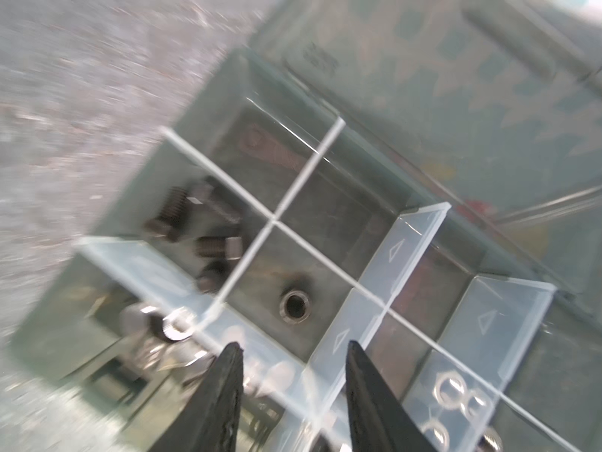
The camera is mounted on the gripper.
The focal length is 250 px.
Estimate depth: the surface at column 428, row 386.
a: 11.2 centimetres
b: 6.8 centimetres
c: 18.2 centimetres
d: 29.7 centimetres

c: 18.2 centimetres

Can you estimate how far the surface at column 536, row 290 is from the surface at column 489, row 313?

3.0 centimetres

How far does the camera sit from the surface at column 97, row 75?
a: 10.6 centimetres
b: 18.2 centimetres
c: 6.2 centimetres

b: 18.2 centimetres

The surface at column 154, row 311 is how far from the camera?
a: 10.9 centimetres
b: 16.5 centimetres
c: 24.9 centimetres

b: 16.5 centimetres

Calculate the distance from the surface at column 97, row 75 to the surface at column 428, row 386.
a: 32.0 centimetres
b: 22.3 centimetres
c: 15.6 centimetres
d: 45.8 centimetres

a: 32.0 centimetres

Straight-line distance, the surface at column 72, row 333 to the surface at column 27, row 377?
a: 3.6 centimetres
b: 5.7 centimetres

b: 5.7 centimetres

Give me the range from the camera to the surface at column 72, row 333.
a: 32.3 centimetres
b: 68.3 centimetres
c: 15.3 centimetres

c: 15.3 centimetres

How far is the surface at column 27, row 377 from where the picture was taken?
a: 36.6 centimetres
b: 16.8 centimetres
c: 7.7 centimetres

b: 16.8 centimetres

